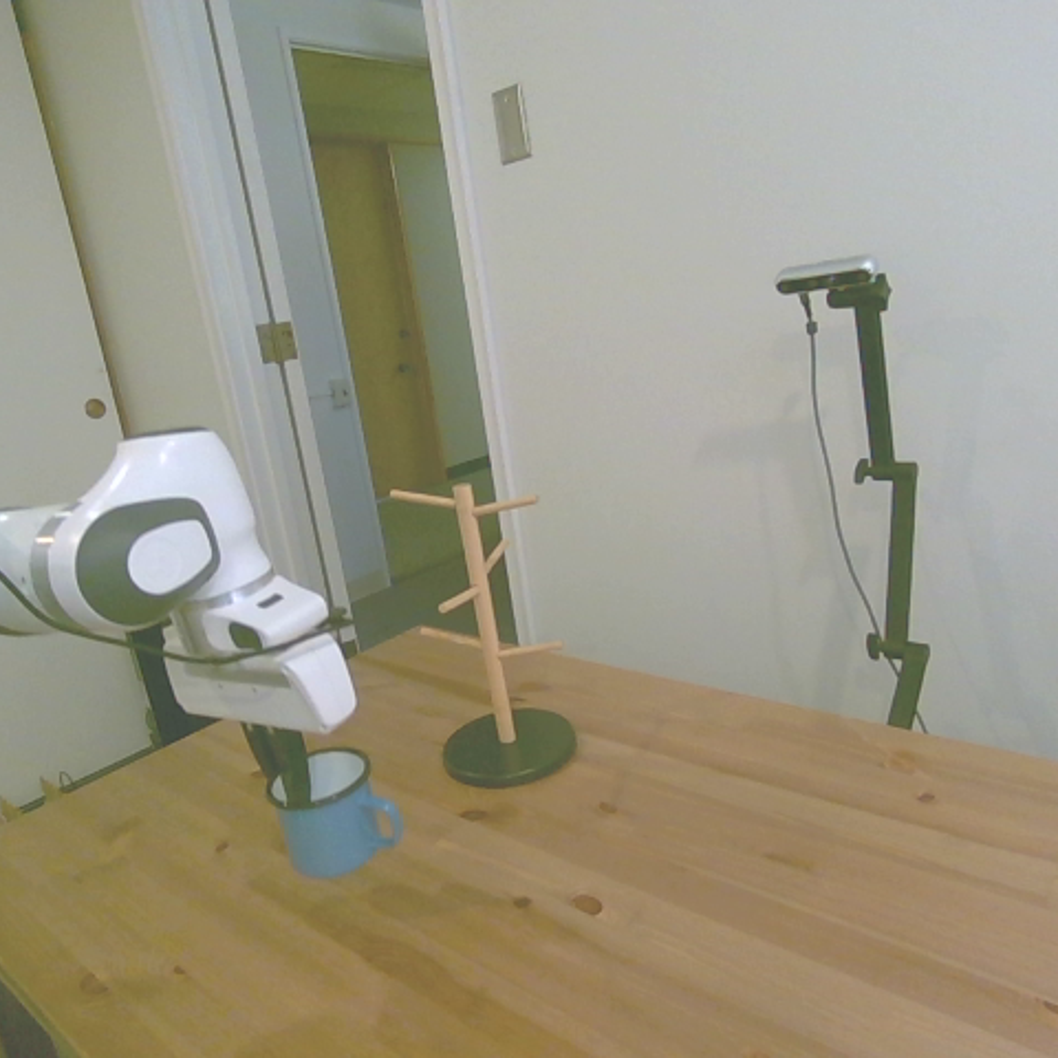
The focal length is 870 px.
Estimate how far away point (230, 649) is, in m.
0.686
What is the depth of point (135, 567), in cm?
59.3
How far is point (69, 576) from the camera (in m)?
0.581
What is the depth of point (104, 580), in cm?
58.2
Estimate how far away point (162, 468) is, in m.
0.644
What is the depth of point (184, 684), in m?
0.774
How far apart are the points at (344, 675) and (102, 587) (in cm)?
19.7
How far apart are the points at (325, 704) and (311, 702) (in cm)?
1.1
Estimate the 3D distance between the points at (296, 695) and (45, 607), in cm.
18.9
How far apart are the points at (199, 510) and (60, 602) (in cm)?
11.0
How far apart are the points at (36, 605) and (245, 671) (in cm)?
16.9
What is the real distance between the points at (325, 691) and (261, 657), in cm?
5.6
